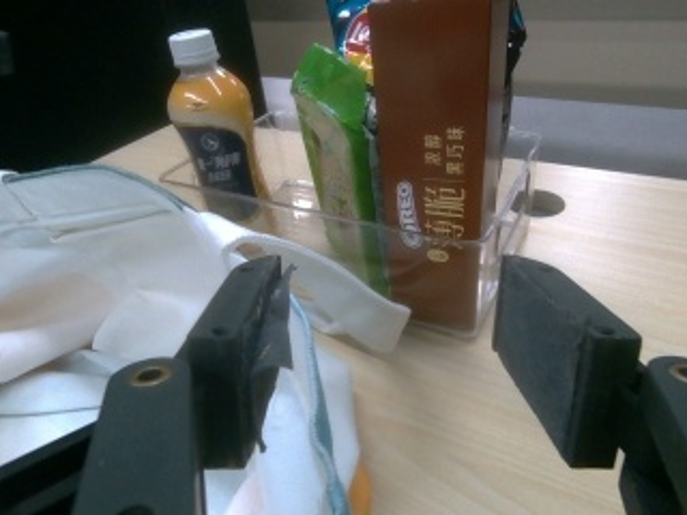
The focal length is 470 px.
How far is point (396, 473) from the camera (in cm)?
23.4
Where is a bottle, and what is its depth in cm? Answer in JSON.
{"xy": [209, 106], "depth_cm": 32.2}
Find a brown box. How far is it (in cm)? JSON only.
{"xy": [436, 37], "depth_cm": 19.9}
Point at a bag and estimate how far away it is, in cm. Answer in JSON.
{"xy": [61, 267], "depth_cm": 29.6}
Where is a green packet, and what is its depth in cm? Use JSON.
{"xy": [329, 93], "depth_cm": 27.0}
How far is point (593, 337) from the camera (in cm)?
6.1
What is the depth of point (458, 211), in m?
0.246
